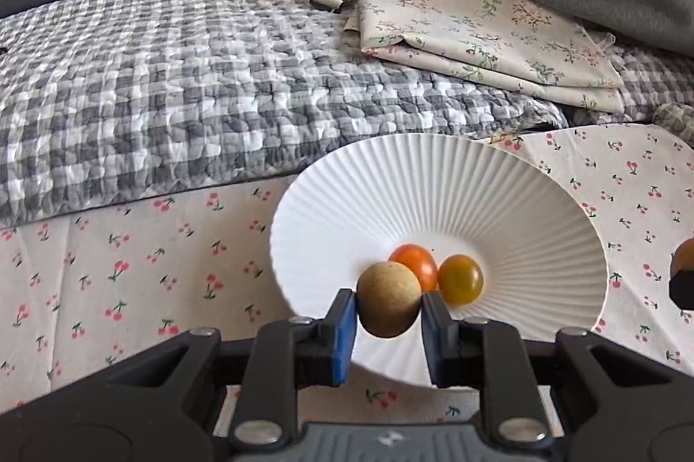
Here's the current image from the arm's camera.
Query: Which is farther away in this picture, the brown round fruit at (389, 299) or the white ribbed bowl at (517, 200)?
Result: For the brown round fruit at (389, 299) versus the white ribbed bowl at (517, 200), the deeper object is the white ribbed bowl.
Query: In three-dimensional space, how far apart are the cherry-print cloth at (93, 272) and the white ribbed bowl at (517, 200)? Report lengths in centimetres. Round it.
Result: The real-world distance between the cherry-print cloth at (93, 272) and the white ribbed bowl at (517, 200) is approximately 32 centimetres.
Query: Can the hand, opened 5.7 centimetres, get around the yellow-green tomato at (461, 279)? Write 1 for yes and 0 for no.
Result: 1
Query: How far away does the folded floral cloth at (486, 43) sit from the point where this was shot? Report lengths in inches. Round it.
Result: In this image, the depth of the folded floral cloth at (486, 43) is roughly 19 inches.
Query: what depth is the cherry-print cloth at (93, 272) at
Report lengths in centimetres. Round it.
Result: Relative to the camera, the cherry-print cloth at (93, 272) sits at a depth of 27 centimetres.
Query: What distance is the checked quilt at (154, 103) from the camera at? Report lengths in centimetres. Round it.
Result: From the viewpoint of this photo, the checked quilt at (154, 103) is 34 centimetres away.
